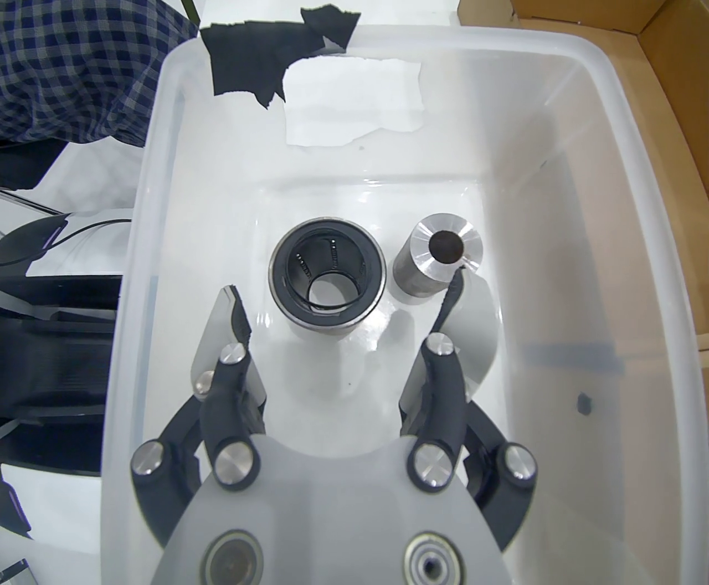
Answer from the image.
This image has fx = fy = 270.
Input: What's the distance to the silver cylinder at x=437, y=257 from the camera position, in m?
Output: 0.137
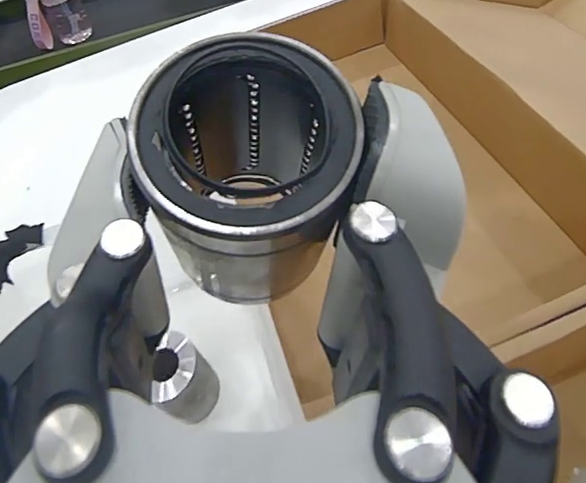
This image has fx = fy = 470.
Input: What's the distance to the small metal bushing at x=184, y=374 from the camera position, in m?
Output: 0.275
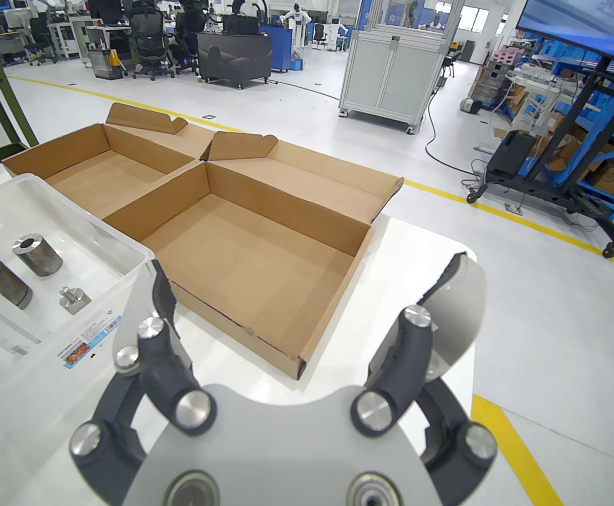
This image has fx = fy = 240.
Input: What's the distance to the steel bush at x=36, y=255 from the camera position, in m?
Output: 0.288
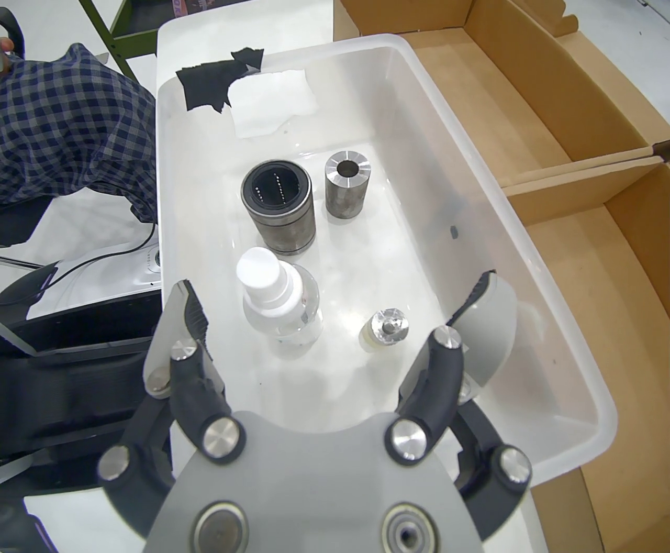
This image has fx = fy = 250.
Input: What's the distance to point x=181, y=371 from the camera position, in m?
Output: 0.077
